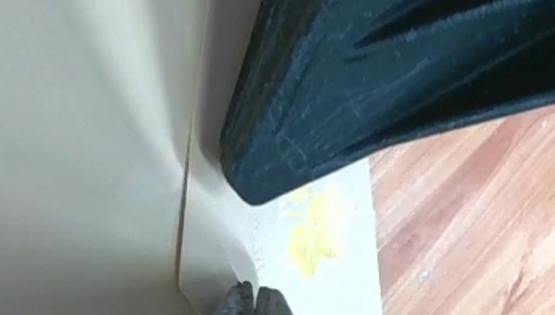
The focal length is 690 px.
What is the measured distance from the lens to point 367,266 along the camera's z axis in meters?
0.182

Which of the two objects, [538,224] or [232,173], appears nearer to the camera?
[232,173]

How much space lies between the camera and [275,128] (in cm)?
12.1

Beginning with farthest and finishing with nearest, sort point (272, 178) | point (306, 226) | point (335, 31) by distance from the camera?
1. point (306, 226)
2. point (272, 178)
3. point (335, 31)

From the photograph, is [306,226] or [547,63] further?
[306,226]

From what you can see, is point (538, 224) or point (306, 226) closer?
point (306, 226)

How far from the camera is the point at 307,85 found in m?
0.116

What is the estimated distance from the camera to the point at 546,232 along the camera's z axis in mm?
251

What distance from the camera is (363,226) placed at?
0.177m

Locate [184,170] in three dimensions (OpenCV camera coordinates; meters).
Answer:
(-0.018, 0.003, 0.135)

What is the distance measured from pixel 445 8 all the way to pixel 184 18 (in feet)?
0.152

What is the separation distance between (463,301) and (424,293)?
0.080 ft

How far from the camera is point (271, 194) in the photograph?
0.133 metres

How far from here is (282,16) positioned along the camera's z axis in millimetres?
114

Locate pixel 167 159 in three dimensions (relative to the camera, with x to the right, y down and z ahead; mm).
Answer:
(-21, 1, 132)

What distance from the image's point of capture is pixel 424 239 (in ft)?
0.649

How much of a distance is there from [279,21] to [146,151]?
3.5cm

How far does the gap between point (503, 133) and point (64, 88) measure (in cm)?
14.3

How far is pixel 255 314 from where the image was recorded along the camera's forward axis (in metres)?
0.123

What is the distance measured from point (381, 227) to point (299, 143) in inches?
2.61

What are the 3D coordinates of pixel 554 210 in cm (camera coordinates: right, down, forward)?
(10.0, 1.9, 25.1)

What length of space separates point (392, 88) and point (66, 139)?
0.057 metres

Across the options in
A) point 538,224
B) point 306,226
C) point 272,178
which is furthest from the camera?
point 538,224
